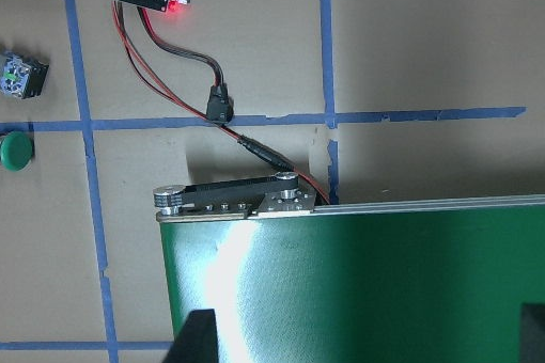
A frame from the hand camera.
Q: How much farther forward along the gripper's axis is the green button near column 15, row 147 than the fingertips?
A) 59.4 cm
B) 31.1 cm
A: B
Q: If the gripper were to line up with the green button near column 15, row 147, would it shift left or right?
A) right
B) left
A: B
